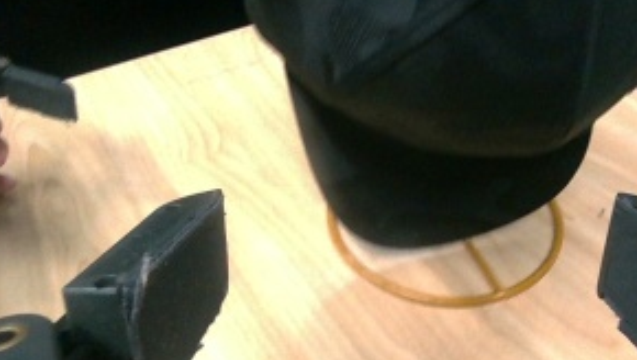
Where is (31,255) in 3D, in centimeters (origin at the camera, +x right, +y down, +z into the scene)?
(-18.5, 5.0, 32.7)

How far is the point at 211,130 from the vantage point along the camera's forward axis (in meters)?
0.419

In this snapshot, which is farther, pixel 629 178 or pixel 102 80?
pixel 102 80

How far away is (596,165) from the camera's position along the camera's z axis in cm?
34.9

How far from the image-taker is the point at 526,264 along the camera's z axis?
0.286 m

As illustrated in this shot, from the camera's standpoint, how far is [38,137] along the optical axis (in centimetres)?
43.0

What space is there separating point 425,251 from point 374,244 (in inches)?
1.30

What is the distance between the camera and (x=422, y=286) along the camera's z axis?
0.922 feet

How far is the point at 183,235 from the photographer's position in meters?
0.080

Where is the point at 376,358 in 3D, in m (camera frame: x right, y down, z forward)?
(0.031, 0.096, 0.250)

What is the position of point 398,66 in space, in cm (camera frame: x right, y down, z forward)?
(2.8, -3.9, 16.5)

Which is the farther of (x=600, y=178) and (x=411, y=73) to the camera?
(x=600, y=178)

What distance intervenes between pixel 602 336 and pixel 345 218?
0.159 metres

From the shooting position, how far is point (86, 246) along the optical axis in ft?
1.077

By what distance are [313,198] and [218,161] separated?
0.089 meters

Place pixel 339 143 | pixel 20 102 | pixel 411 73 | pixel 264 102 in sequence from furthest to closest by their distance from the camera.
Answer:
pixel 264 102 > pixel 20 102 > pixel 339 143 > pixel 411 73

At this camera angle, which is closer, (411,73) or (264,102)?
(411,73)

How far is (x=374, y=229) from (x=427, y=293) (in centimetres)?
4.9

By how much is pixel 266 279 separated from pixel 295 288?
0.019 metres

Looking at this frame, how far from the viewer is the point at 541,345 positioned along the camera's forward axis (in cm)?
24.6

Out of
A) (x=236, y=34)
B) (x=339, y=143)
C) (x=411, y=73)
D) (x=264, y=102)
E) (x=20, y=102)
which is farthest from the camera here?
(x=236, y=34)

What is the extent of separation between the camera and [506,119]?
0.569ft

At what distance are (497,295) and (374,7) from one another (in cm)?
18.6
